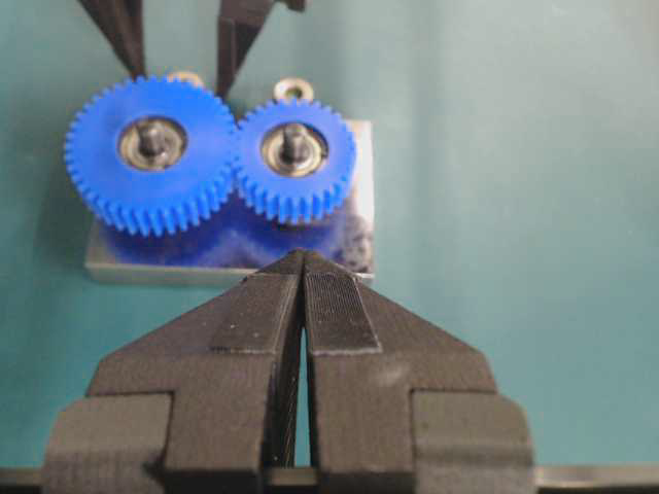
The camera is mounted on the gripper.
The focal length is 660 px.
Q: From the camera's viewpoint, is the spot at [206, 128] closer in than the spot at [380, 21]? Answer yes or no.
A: yes
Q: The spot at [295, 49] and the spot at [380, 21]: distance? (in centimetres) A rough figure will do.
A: roughly 7 cm
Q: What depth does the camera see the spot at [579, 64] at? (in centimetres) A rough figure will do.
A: roughly 45 cm
